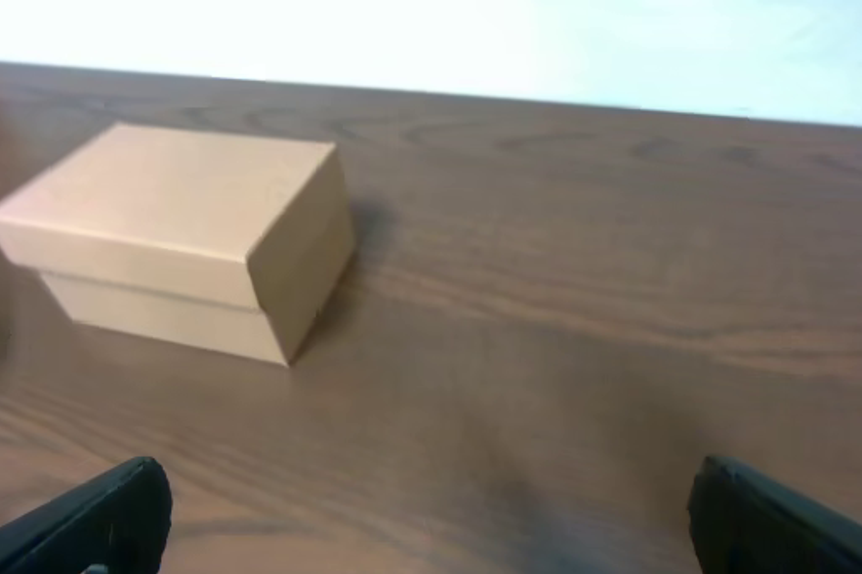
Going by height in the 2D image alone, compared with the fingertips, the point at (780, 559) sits lower.
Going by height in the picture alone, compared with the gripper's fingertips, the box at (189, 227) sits higher.
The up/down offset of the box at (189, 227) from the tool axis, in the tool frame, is 26 millimeters down.
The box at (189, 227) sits 284 millimeters from the gripper's fingertips.
